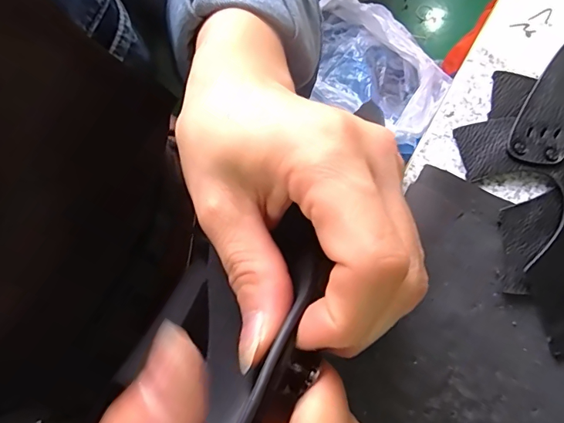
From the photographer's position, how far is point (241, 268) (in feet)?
0.424

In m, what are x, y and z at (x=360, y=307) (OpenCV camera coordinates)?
(0.019, 0.023, 0.103)

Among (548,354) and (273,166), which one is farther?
(548,354)

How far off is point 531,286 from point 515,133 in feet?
0.303

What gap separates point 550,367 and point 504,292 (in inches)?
1.80

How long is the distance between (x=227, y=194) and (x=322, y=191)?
1.49 inches

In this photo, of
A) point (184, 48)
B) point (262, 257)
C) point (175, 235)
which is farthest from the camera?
point (175, 235)

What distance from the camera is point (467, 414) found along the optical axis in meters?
0.233

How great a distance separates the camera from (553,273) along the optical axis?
0.239 metres

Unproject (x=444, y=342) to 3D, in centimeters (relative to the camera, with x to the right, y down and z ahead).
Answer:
(9.0, 7.3, 24.0)

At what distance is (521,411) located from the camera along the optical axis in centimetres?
23.1

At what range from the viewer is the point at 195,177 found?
5.54 inches

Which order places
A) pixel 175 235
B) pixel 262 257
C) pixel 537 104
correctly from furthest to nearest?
pixel 175 235
pixel 537 104
pixel 262 257

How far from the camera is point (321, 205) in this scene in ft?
0.353

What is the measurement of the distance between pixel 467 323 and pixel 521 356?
1.31 inches

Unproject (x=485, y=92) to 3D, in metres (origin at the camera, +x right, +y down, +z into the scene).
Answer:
(0.131, -0.077, 0.277)

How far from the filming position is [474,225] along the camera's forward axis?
254 millimetres

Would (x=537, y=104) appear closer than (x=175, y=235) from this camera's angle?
Yes

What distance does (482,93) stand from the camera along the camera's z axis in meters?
0.277

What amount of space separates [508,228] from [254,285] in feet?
0.613

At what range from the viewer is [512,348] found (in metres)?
0.238

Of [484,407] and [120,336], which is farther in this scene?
[120,336]

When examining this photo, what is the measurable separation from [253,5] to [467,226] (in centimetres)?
16.8
